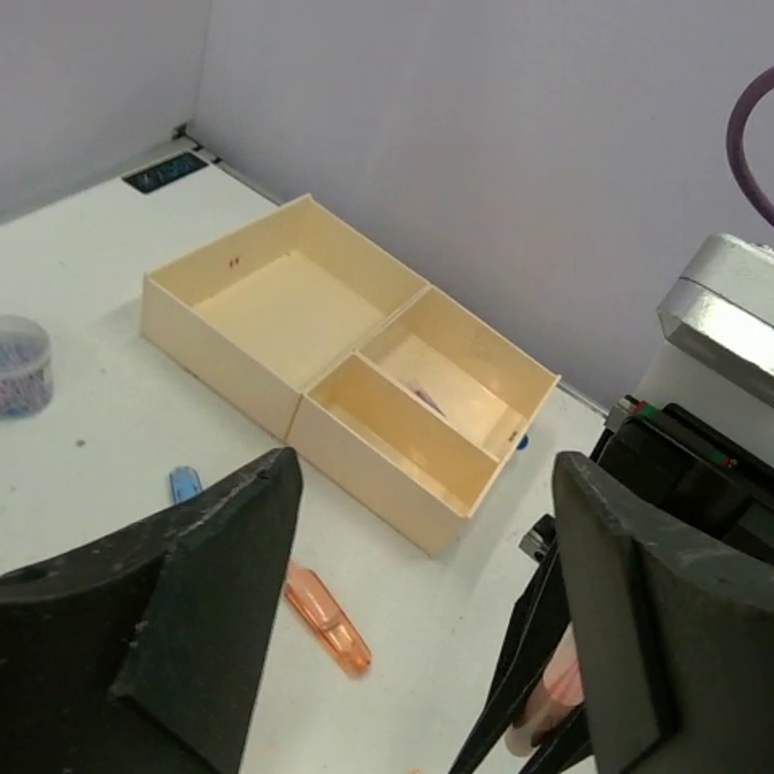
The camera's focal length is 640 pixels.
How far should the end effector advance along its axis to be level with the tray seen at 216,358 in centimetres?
27.7
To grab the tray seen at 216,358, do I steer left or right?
left
